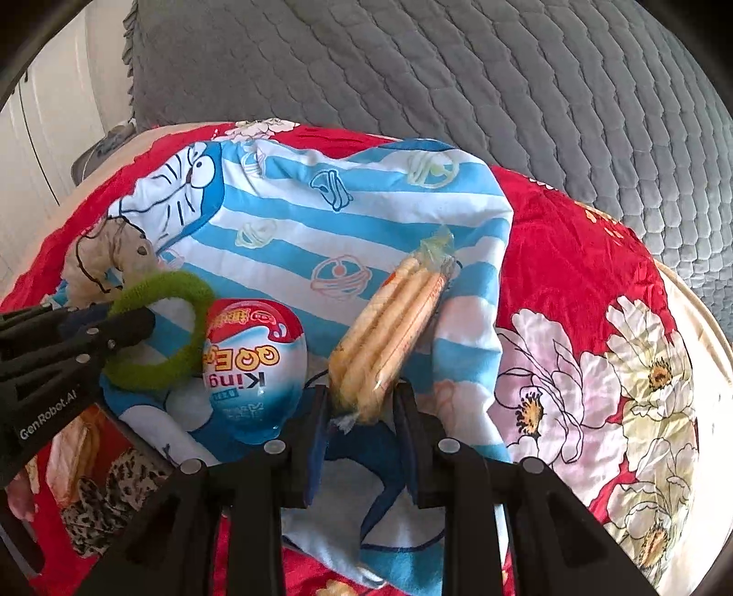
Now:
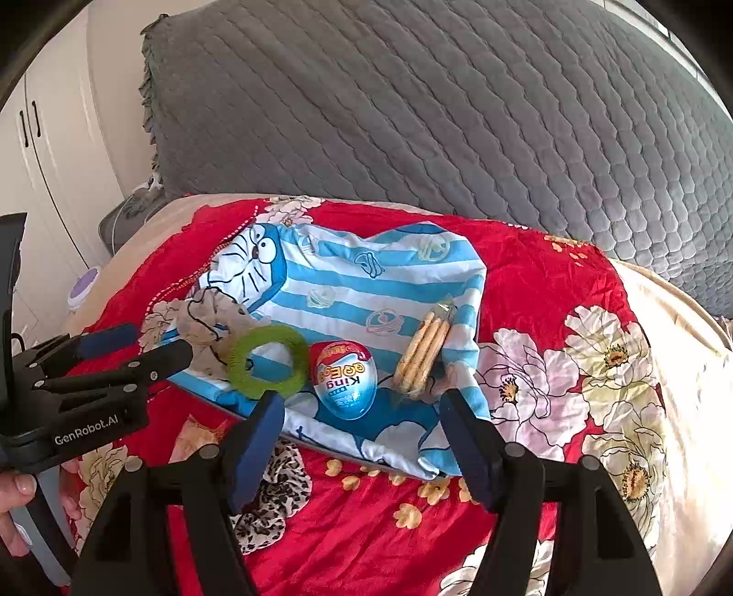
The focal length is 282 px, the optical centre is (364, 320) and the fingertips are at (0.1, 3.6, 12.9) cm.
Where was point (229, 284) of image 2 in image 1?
[146, 215]
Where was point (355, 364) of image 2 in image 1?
[260, 348]
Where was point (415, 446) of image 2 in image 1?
[356, 525]
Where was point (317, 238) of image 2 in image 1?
[265, 154]
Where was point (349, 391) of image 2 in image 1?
[243, 398]
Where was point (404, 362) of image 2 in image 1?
[349, 342]
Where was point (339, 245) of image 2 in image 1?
[294, 162]
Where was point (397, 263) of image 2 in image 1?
[373, 187]
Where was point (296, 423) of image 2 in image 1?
[164, 437]
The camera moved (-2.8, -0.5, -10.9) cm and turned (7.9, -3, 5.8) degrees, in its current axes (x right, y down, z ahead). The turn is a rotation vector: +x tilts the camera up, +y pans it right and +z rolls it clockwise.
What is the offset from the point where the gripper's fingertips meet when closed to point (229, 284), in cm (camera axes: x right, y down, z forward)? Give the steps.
Same point in image 1: (146, 215)
Lens distortion: too large to triangulate
Depth ≈ 30.9 cm
Right of the camera ≈ -16.2 cm
Down from the camera ≈ -4.3 cm
From the fingertips = (right, down, depth) - fingertips = (-16.2, -4.3, 30.9) - (0.1, 3.6, 12.9) = (-16.3, -7.9, 18.0) cm
Between the fingers? no
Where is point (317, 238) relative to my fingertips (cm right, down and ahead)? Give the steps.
Same point in image 1: (265, 154)
Lens distortion: too large to triangulate
Depth ≈ 33.1 cm
Right of the camera ≈ -5.7 cm
Down from the camera ≈ -10.0 cm
From the fingertips = (right, down, depth) - fingertips = (-5.7, -10.0, 33.1) - (0.1, 3.6, 12.9) = (-5.8, -13.6, 20.2) cm
Between the fingers? no
